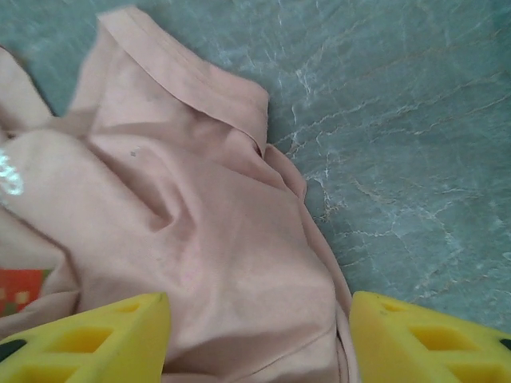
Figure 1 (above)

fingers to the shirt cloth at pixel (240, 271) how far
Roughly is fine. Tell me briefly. Approximately 53 millimetres.
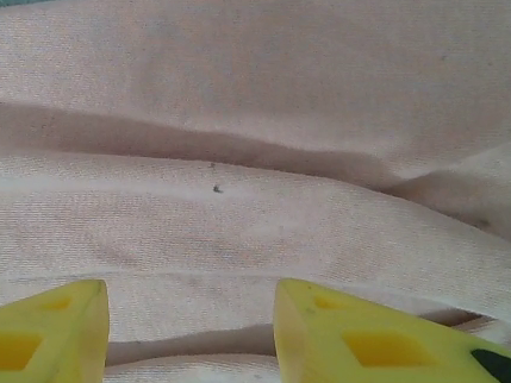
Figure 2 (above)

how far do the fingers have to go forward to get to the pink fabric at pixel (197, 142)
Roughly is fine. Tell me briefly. Approx. 57 millimetres.
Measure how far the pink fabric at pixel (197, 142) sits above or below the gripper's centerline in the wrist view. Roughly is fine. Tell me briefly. Roughly 6 millimetres up.
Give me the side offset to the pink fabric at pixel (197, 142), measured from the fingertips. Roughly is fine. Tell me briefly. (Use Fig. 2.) Should be 2 millimetres right.
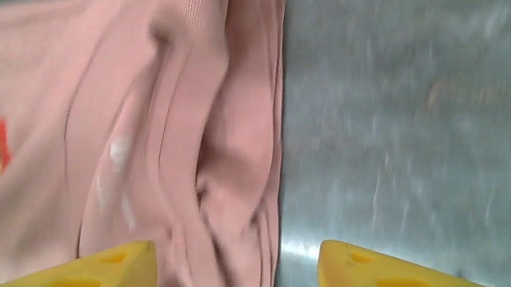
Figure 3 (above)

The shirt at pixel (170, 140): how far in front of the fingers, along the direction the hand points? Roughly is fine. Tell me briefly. Still 69 millimetres.
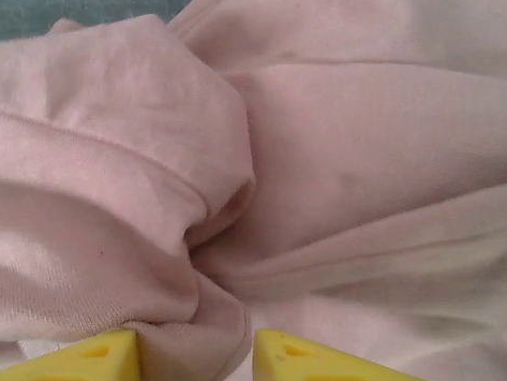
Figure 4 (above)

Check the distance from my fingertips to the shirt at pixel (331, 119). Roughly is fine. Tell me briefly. About 82 millimetres from the shirt at pixel (331, 119).
